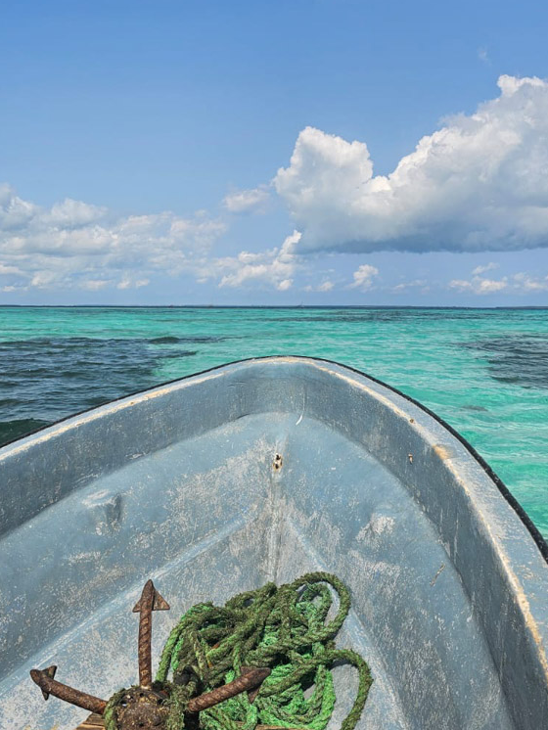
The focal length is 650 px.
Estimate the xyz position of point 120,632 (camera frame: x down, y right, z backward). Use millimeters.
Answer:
(1282, -744, -3211)

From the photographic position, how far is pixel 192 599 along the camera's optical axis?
350 centimetres

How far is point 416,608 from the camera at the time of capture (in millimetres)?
2662

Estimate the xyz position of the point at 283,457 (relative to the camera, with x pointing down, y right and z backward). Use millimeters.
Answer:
(581, 51, -4201)

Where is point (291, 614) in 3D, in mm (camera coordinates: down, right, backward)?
(1144, 72, -3124)

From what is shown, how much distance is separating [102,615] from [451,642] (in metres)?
1.68

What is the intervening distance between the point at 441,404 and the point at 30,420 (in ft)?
24.5

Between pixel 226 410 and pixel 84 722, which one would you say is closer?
pixel 84 722

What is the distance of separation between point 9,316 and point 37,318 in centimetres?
838

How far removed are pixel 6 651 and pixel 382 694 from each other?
157cm

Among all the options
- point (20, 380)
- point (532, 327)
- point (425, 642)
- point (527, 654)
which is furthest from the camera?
point (532, 327)

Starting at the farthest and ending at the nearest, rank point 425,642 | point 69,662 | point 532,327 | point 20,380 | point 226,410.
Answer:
point 532,327 → point 20,380 → point 226,410 → point 69,662 → point 425,642

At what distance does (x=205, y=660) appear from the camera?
2819mm

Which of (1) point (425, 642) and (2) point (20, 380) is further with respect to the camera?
(2) point (20, 380)

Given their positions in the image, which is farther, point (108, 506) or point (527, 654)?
point (108, 506)

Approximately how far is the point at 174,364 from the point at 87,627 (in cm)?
1632

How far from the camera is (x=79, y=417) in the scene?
3502 mm

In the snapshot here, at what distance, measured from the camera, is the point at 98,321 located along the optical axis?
50.5m

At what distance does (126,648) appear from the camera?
126 inches

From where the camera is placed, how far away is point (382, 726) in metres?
2.54

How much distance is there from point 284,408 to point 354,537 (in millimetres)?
1319

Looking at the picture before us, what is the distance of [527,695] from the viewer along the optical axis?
1753 mm

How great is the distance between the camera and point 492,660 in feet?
6.83
